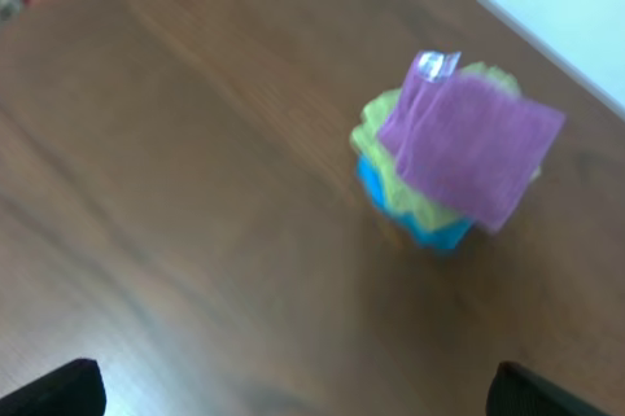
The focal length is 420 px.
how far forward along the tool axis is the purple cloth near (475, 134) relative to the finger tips Around 30.8 centimeters forward.
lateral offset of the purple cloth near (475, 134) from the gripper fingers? Should be 16.5 centimeters to the right.
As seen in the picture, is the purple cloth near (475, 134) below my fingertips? No.
